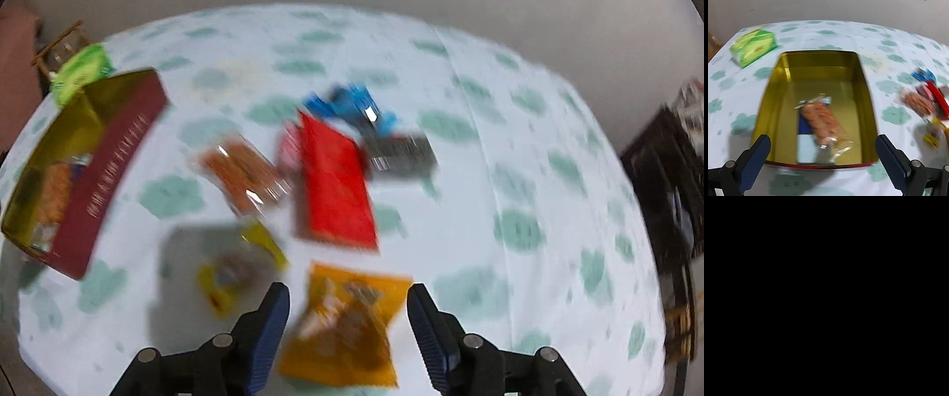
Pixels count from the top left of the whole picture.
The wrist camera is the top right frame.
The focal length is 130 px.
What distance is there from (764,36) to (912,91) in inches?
16.61

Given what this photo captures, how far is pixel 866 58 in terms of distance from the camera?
1.166 ft

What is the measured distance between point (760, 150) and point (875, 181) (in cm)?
17.5

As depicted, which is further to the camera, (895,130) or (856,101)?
(856,101)

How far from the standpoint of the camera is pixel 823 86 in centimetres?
28.2

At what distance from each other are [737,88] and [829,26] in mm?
411

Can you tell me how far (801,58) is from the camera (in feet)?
0.964

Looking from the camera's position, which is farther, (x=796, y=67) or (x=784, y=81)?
(x=796, y=67)

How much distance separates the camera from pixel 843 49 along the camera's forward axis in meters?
0.381

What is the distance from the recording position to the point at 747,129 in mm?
213

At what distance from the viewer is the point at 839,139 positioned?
0.180m

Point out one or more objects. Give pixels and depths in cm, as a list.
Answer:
- green tissue pack (753,46): 31.5 cm
- orange cracker pack (824,122): 19.2 cm
- gold tin (780,90): 26.8 cm
- blue-and-white pack (805,146): 18.4 cm

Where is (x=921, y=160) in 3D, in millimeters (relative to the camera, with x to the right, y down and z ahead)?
(173, 114, 183)

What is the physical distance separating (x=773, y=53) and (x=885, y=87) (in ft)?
1.069

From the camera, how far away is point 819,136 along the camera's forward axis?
0.180 metres

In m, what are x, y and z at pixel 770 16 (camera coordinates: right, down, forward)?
(-0.544, -0.782, 1.017)

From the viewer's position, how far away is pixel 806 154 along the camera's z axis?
177 millimetres

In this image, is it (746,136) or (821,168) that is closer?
(821,168)
